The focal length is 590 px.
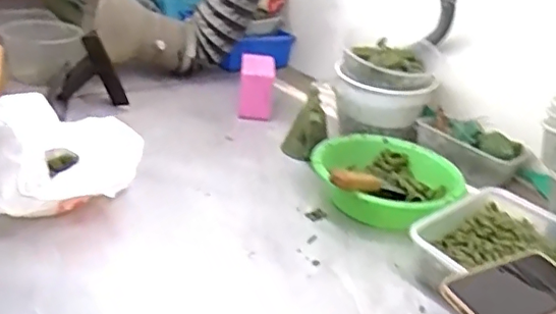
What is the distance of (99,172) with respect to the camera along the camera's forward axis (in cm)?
66.8

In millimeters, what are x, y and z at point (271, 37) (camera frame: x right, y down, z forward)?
(-14, -256, 1256)

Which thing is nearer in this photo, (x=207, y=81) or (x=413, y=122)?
(x=413, y=122)

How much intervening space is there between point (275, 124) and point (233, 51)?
242 millimetres

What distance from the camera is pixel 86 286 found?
0.606 m

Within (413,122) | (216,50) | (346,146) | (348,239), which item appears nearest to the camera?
(348,239)

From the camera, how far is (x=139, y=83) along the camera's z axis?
112.9 centimetres

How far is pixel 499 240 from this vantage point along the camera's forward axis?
707 mm

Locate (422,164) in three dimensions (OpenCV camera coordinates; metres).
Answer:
(0.208, 0.011, 0.849)

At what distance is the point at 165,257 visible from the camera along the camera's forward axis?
2.161 ft

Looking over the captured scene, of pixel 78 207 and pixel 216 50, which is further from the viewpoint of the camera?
pixel 216 50

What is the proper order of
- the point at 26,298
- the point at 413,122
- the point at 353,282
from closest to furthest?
the point at 26,298 < the point at 353,282 < the point at 413,122

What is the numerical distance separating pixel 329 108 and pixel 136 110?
0.351m

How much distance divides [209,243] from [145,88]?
0.524m

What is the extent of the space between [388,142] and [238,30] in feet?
1.405

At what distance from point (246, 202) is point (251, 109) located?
281mm

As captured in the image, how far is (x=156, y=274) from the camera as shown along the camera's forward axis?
63.2 centimetres

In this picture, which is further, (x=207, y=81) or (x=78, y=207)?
(x=207, y=81)

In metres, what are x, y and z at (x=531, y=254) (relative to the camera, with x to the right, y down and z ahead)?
(0.275, 0.106, 0.639)

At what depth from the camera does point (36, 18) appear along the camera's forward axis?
3.884 ft

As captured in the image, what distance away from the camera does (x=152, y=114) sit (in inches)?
41.03

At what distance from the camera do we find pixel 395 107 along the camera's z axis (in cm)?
93.6

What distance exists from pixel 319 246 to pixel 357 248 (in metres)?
0.048
